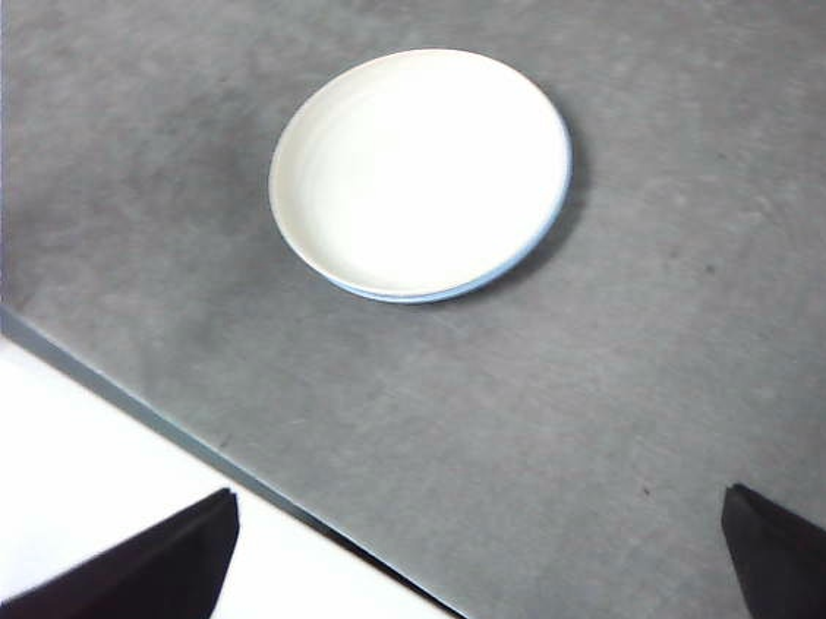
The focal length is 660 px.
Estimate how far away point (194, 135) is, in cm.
54.5
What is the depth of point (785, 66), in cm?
46.6
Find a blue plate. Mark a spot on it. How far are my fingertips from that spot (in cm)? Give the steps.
Where the fingertips would meet: at (485, 507), depth ≈ 12.3 cm
Blue plate: at (544, 221), depth ≈ 42.2 cm
Ahead = object depth − fingertip depth = 42.2 − 12.3 = 29.9 cm
Right of the fingertips ≈ 4.0 cm
Down from the fingertips ≈ -11.1 cm
Distance = √(ahead² + right² + down²) = √(29.9² + 4.0² + (-11.1)²) = 32.1 cm
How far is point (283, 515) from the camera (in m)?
0.407
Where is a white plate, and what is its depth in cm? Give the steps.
Position in the image: (418, 167)
Edge pixels: (299, 256), (543, 93)
Size in pixels = √((543 − 299)² + (256 − 93)²) = 293 px
Actual size ≈ 20.0 cm
Depth = focal length × actual size ÷ size in pixels = 660 × 20.0 ÷ 293 = 45.1 cm
